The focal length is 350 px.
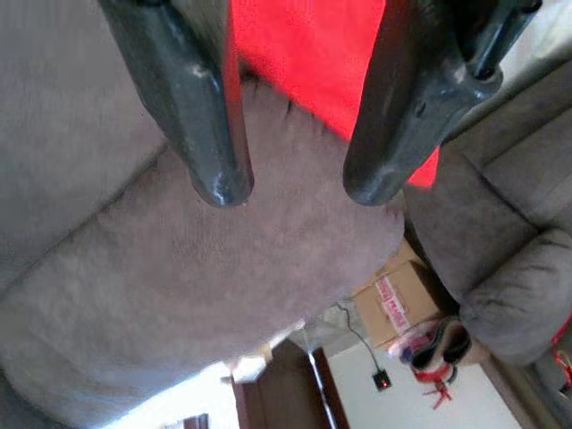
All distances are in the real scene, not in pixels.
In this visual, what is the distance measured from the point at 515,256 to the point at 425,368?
1.193 ft

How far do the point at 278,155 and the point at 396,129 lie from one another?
251 millimetres

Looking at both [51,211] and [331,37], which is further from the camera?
[51,211]

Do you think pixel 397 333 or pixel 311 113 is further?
pixel 397 333

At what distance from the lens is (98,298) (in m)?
0.392

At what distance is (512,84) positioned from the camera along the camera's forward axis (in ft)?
3.298

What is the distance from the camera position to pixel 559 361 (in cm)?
92.0

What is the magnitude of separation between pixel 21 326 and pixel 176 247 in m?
0.270

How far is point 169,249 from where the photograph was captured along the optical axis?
0.350m

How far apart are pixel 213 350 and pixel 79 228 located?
214mm

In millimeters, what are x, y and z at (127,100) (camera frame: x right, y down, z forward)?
(-147, -103, 321)

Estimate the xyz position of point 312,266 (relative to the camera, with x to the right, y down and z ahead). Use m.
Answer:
(0.024, 0.055, 0.365)

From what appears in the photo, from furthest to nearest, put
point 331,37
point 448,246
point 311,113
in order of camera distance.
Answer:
1. point 448,246
2. point 311,113
3. point 331,37

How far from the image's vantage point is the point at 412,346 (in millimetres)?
1005

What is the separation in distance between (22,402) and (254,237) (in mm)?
428

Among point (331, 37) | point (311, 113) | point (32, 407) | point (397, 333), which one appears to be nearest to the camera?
point (331, 37)

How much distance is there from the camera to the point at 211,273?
14.01 inches

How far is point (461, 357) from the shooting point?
890mm

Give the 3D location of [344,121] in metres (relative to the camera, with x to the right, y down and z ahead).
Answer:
(0.050, -0.083, 0.321)

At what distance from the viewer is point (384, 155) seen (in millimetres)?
78

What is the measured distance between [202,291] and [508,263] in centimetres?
70.9

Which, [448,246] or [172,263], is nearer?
[172,263]

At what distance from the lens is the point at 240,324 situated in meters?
0.404
